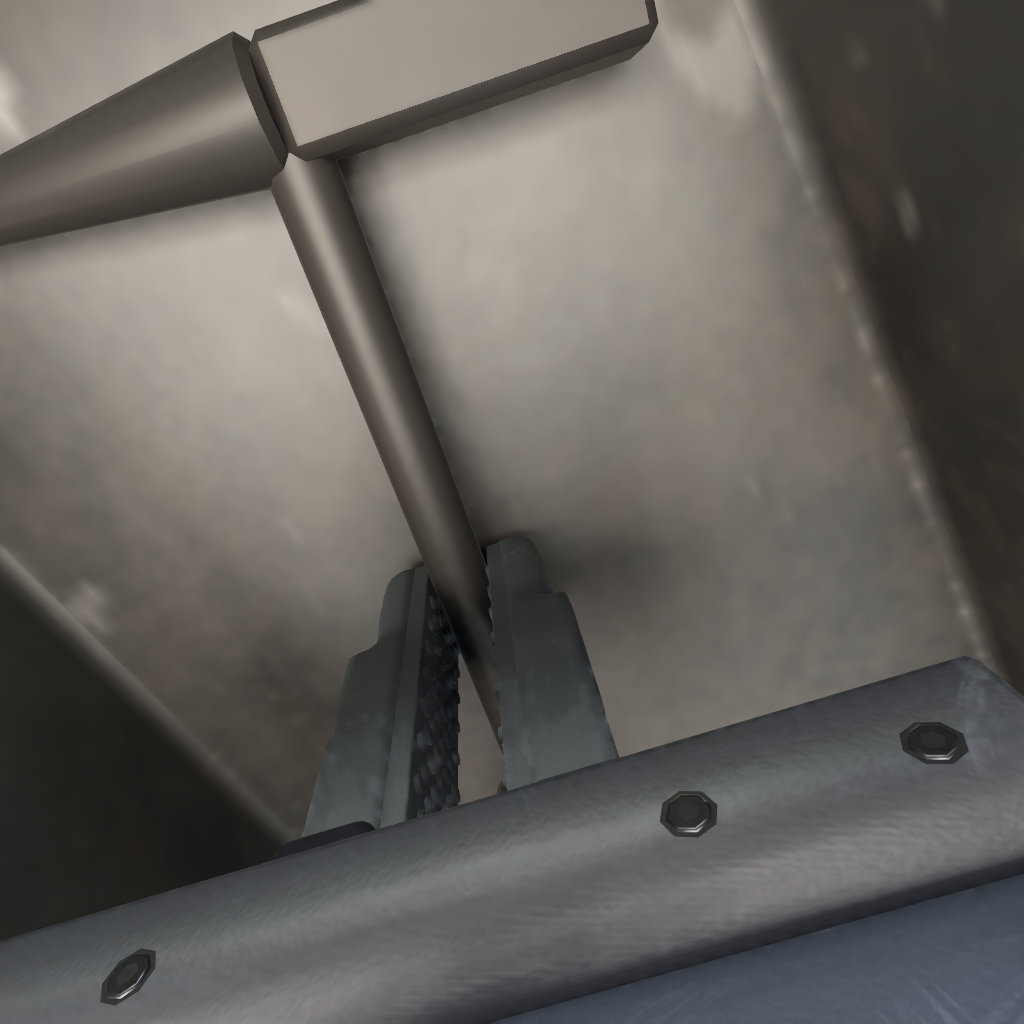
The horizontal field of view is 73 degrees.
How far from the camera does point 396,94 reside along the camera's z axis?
0.104 m

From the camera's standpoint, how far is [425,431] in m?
0.128

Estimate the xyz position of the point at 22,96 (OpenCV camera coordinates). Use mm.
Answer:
(-84, -72, 119)

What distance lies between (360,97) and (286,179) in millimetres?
17

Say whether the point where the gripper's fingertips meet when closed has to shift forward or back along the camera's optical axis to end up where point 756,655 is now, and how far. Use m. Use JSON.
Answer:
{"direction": "forward", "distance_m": 0.020}

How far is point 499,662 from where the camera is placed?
10.9cm

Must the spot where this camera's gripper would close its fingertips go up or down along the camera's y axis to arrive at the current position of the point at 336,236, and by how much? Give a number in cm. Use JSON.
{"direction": "up", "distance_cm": 6.3}

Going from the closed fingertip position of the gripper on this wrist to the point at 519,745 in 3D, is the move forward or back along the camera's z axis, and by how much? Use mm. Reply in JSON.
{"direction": "back", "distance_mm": 64}

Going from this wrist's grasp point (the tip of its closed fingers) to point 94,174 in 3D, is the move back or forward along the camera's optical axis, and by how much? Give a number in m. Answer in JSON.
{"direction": "back", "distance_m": 0.050}

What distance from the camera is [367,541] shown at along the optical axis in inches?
6.11

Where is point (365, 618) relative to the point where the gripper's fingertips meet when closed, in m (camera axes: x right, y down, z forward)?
(-0.026, 0.007, 0.008)

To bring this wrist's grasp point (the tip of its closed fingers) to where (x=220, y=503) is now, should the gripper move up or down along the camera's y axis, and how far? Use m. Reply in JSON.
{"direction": "up", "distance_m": 0.020}

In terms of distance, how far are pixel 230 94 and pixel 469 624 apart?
100 mm

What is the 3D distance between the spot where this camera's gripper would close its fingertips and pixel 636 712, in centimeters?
5.9

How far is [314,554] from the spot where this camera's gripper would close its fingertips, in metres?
0.037

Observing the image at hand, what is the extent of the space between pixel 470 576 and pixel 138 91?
9.7 cm

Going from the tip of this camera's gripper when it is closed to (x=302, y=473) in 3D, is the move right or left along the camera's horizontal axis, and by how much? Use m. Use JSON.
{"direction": "left", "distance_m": 0.036}

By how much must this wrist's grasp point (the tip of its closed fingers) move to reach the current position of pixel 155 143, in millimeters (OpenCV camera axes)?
(-44, -73, -52)

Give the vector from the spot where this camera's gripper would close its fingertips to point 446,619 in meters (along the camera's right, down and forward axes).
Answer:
(-0.005, 0.005, -0.008)

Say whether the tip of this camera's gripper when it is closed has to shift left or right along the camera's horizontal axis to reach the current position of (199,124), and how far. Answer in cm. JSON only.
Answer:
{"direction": "left", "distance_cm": 3.7}
